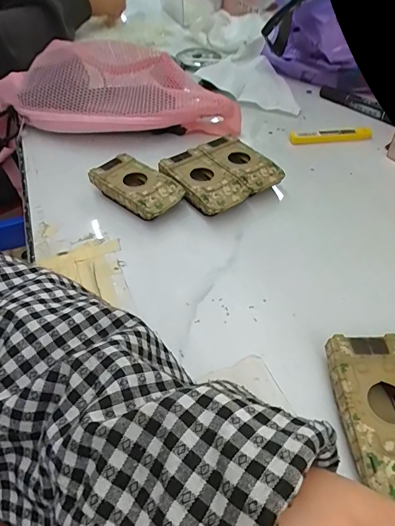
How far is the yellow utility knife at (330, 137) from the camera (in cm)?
46.4
